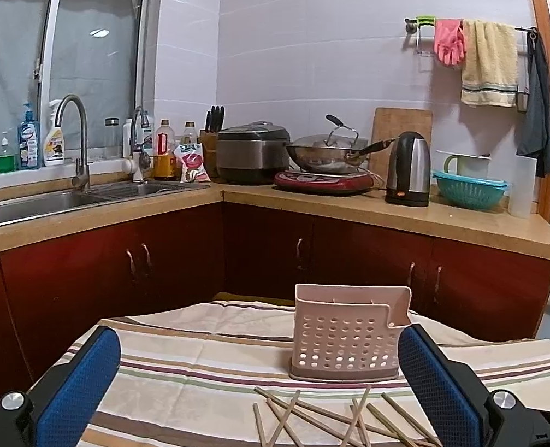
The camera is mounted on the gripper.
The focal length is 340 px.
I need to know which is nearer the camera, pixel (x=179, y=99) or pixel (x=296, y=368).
The closer one is pixel (x=296, y=368).
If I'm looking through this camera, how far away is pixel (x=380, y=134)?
That's 1.4 m.
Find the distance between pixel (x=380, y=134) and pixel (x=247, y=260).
approx 0.8 m
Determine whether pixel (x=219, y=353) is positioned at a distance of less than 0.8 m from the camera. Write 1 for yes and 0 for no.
1
